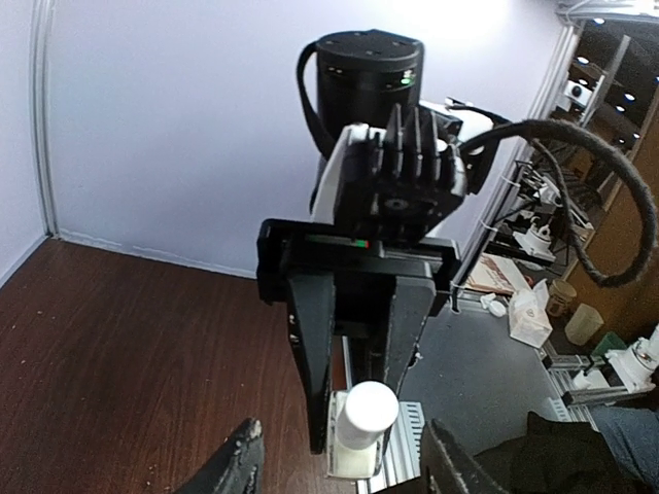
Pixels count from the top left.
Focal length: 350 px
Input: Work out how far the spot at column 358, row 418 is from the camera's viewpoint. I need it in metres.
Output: 0.094 metres from the camera.
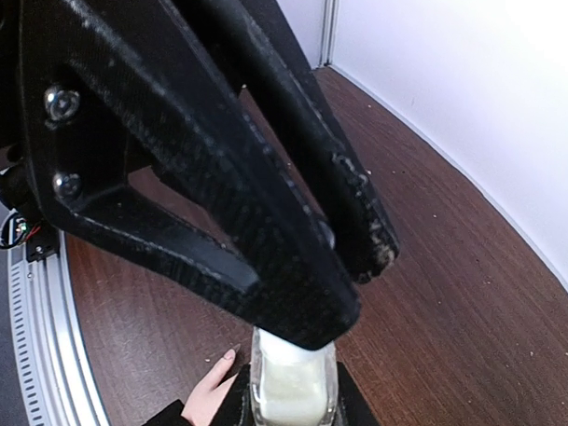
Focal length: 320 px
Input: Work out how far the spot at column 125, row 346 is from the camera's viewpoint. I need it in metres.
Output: 0.351 metres from the camera.
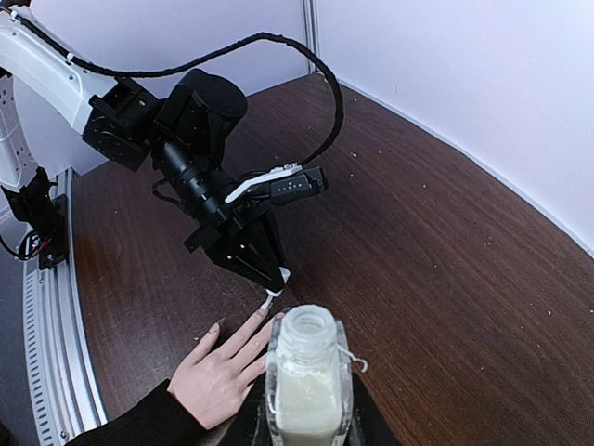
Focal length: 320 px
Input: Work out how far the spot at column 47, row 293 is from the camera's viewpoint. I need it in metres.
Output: 0.401 metres from the camera.
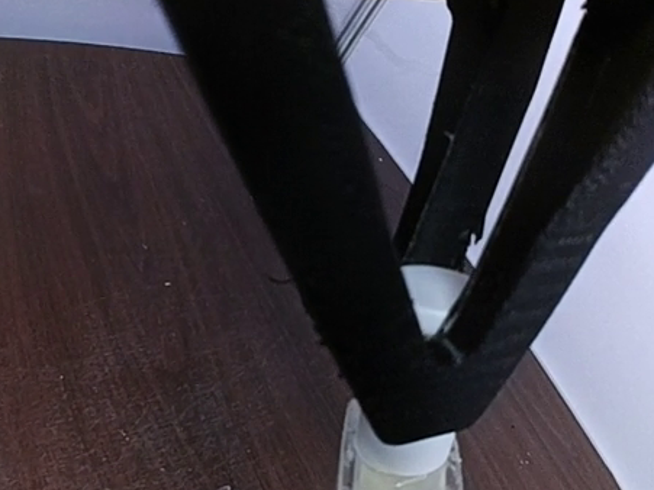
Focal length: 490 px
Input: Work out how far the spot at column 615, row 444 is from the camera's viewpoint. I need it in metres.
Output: 0.518 metres from the camera.
